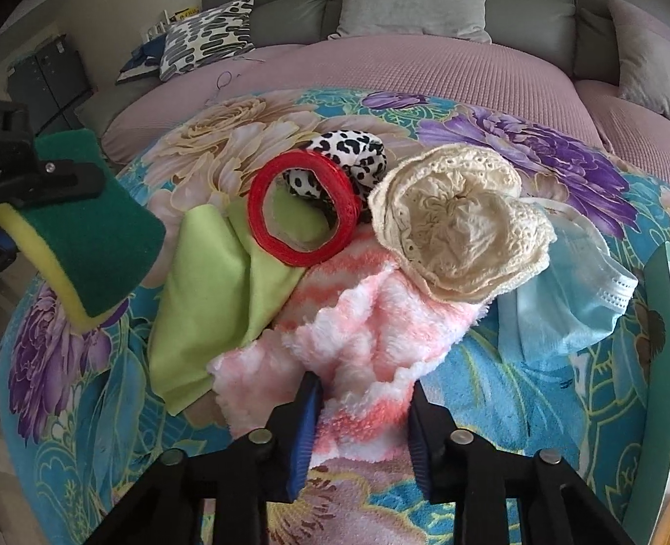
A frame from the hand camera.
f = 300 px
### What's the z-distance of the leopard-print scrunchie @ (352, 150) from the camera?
0.137m

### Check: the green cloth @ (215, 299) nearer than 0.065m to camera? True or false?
false

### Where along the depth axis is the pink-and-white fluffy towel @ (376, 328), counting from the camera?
0.111m

